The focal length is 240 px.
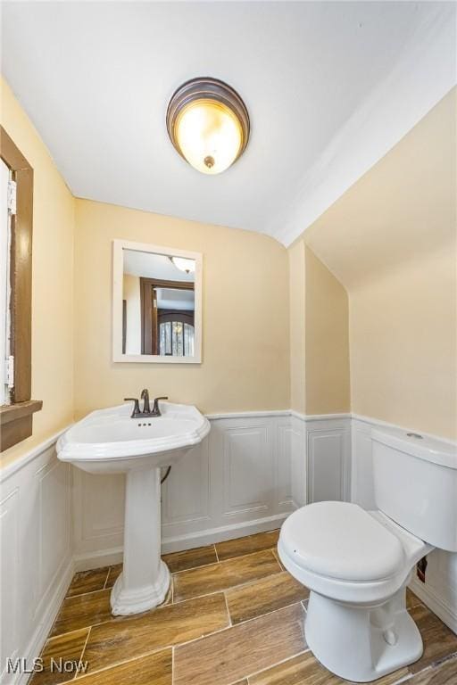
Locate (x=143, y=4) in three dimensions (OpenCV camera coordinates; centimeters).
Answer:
(-23, -91, 66)

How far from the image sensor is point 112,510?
1399mm

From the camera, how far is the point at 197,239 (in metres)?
1.61

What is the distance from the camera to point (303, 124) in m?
0.97

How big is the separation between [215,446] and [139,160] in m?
1.63

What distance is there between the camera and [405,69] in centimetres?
78

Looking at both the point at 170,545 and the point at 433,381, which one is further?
the point at 170,545

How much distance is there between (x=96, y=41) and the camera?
0.73 metres

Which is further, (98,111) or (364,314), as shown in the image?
(364,314)

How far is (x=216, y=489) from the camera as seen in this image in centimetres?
157

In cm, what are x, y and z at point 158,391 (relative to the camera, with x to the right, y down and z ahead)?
(-43, 30, 150)

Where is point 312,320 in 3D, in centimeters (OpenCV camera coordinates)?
(56, -14, 162)

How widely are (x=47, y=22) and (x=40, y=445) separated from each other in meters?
1.40

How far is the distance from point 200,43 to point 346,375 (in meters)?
1.73

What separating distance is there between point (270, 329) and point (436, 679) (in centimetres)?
162

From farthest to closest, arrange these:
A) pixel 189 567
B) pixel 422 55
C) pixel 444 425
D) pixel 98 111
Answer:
pixel 189 567
pixel 444 425
pixel 98 111
pixel 422 55

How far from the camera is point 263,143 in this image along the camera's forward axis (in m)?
1.06

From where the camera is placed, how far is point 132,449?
91 cm

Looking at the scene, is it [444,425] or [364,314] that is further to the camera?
[364,314]

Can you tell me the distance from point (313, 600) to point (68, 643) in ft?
3.30

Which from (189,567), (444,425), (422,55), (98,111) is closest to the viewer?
(422,55)

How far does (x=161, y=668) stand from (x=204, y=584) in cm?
37

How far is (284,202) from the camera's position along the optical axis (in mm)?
1446
